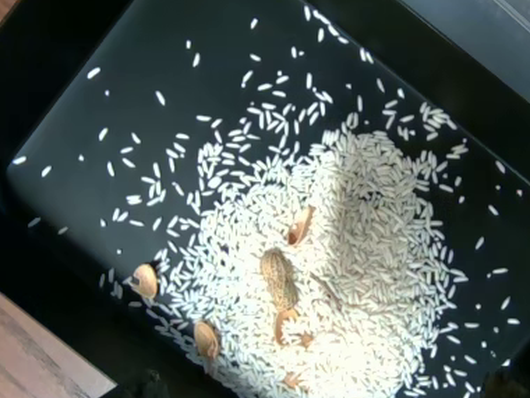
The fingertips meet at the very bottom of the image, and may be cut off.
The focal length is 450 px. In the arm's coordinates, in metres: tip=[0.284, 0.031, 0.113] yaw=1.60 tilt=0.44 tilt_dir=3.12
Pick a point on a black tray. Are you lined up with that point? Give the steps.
Black tray: pixel (36, 50)
Where the gripper would land: (312, 302)
Gap right in the image ≈ -0.118 m
Gap up in the image ≈ 0.107 m
Image right, in the arm's axes = (cos(yaw), sin(yaw)) = (cos(1.60), sin(1.60)) = (-0.029, 1.000)
Image up, in the arm's axes = (-sin(yaw), cos(yaw)) = (-1.000, -0.029)
Move = gap right × image right + gap up × image up = -0.118 × (-0.029, 1.000) + 0.107 × (-1.000, -0.029) = (-0.104, -0.121) m
Target = tip + move = (0.284, 0.031) + (-0.104, -0.121) = (0.180, -0.090) m
Length of the move = √((-0.104)² + (-0.121)²) = 0.160 m
Lined up (within 0.02 m)? 0.160 ≥ 0.02, so no
